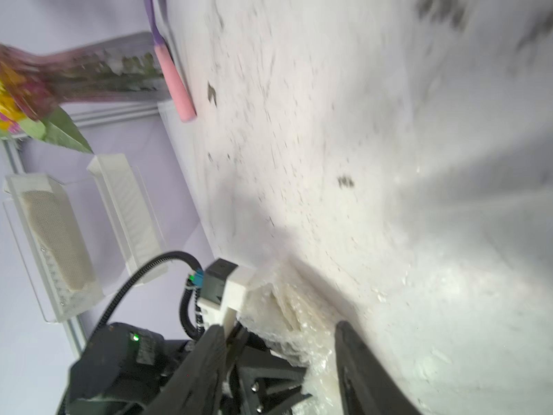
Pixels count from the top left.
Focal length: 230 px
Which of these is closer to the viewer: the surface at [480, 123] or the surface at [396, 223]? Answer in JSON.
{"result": "surface at [480, 123]"}
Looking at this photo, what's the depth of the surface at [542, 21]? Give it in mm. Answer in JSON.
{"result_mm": 60}
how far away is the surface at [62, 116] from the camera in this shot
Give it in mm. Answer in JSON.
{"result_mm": 418}
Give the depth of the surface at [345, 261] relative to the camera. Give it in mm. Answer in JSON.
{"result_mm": 166}
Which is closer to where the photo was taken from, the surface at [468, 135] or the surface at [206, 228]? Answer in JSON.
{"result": "surface at [468, 135]"}
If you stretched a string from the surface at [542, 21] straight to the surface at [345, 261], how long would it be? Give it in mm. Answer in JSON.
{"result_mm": 135}
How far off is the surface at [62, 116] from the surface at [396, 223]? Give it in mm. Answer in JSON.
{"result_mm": 564}
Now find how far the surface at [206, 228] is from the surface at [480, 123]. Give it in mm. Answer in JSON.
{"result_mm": 715}
